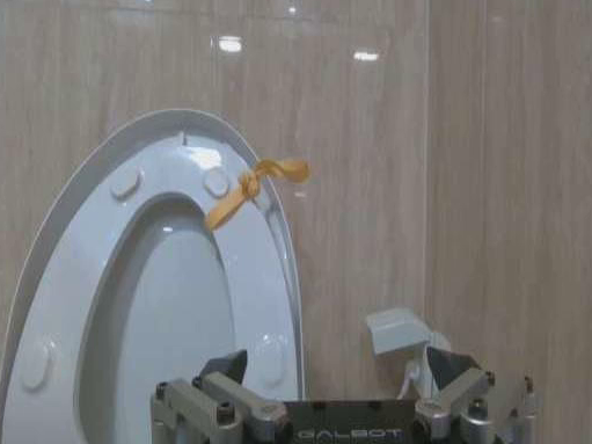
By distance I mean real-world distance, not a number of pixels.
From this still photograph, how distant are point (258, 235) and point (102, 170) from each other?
0.831 ft

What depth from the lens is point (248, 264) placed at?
51.0 cm

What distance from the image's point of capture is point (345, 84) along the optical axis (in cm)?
84.0

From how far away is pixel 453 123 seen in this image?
2.294 feet

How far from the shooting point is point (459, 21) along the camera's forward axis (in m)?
0.69

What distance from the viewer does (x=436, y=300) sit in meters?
0.76

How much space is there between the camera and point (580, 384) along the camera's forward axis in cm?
35.5

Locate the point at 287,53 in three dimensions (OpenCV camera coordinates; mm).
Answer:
(-18, -277, 835)

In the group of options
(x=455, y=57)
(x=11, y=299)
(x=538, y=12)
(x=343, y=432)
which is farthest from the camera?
(x=11, y=299)

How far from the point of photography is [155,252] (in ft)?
1.86

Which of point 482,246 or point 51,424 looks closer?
point 51,424

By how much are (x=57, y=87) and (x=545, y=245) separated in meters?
0.92

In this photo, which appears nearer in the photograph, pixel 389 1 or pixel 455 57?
pixel 455 57

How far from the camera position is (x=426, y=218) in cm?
82.9

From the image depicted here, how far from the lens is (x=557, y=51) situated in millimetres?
419

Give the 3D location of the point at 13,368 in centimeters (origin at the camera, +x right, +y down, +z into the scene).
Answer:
(-36.2, 14.1, 49.0)

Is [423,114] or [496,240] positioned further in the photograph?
[423,114]

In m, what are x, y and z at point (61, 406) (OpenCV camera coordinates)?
(-0.292, 0.173, 0.472)

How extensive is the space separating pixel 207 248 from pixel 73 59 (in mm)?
507

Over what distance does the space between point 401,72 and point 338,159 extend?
20.7cm

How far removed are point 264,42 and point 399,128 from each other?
13.03 inches

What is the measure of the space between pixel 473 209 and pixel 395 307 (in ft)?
0.91

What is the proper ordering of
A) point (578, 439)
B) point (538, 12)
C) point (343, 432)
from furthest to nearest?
point (538, 12), point (578, 439), point (343, 432)
